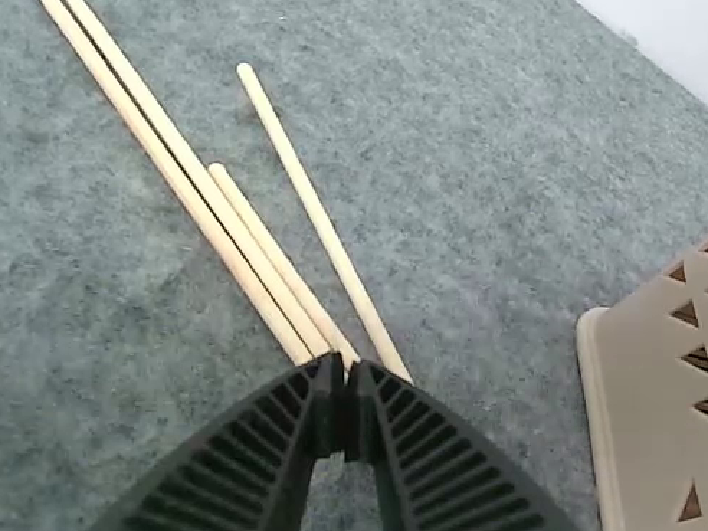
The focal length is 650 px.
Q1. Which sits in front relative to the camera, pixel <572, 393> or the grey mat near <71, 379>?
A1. the grey mat near <71, 379>

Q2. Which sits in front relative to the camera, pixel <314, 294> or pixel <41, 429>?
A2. pixel <41, 429>

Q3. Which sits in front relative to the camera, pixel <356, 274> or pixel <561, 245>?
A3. pixel <356, 274>

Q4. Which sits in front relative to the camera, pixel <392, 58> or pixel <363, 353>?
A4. pixel <363, 353>

